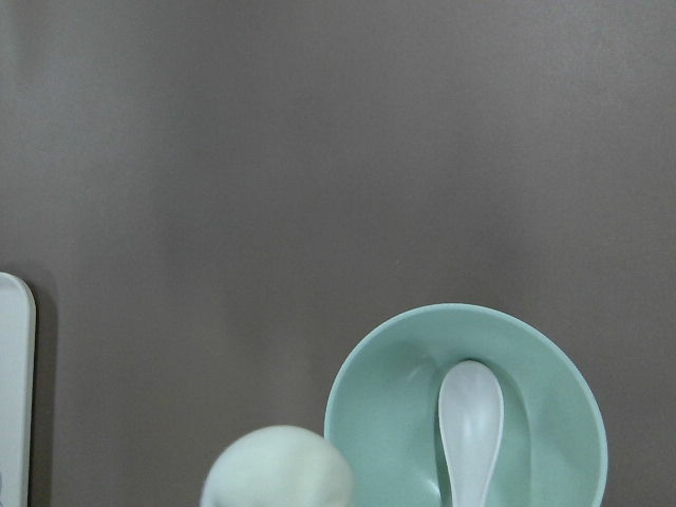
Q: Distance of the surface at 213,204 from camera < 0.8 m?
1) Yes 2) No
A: 1
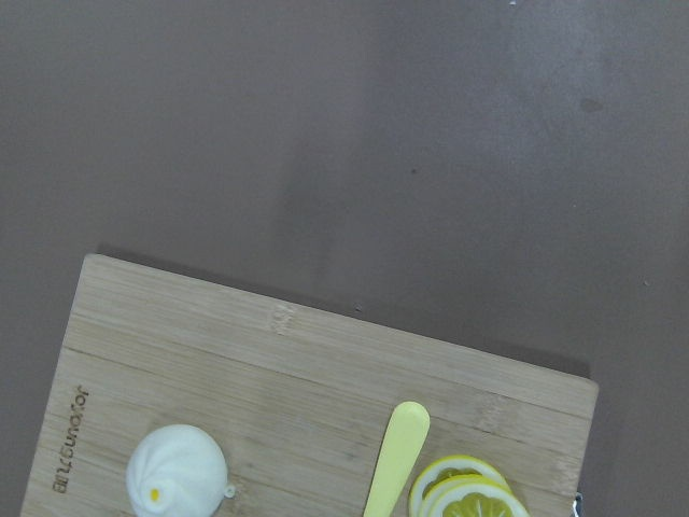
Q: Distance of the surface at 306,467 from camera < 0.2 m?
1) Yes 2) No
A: 2
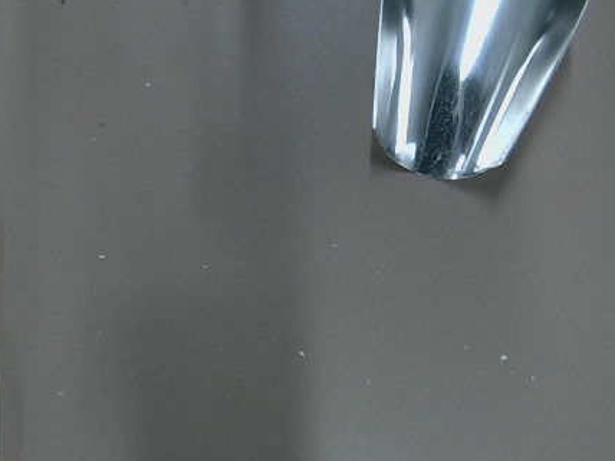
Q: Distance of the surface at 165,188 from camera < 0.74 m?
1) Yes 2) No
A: 1
